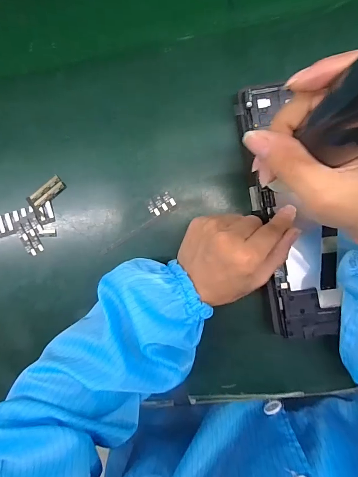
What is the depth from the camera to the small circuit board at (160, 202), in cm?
33.2
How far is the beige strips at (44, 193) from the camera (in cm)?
34.6
